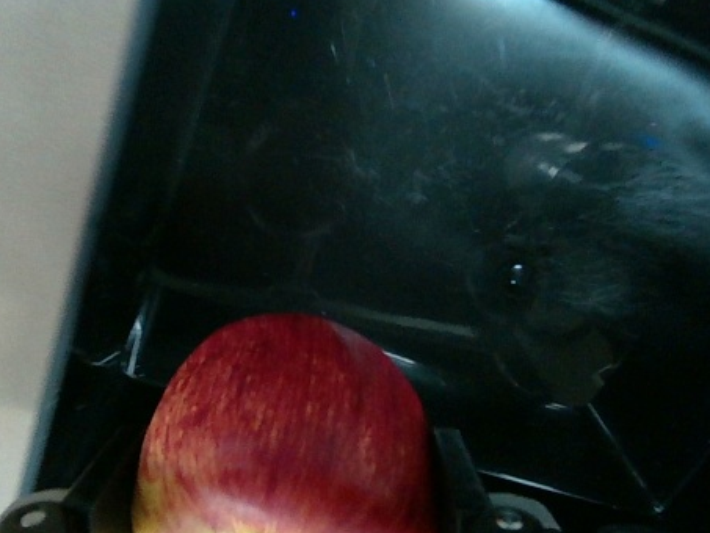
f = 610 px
1. Can you tell how far pixel (351, 21) is from the camera?
around 215 mm
2. In three-dimensional space, how far apart are pixel (660, 306) and pixel (525, 527)?
around 203 mm
3. Tell me the distance from the camera to pixel (557, 176).
around 248 mm
4. Camera-wise, pixel (311, 409) or pixel (660, 209), which is closer?
pixel (311, 409)
5. Determine whether pixel (660, 306) is positioned farther from the camera than pixel (525, 527).
yes
6. How far does pixel (179, 460) lie from the point of view of this shot?
around 122 mm
7. How far apart, point to point, are pixel (311, 409) and pixel (179, 460)?
around 28 mm
